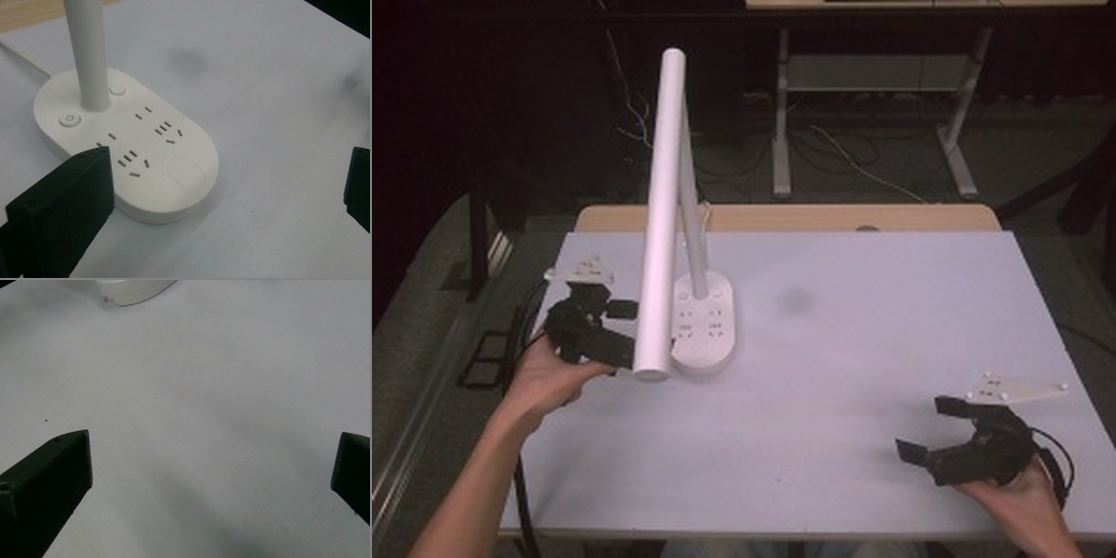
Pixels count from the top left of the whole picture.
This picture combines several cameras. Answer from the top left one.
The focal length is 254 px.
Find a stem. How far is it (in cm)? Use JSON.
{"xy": [87, 52], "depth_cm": 17.4}
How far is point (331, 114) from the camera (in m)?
0.355
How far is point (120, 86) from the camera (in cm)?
24.2
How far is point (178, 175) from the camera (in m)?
0.207
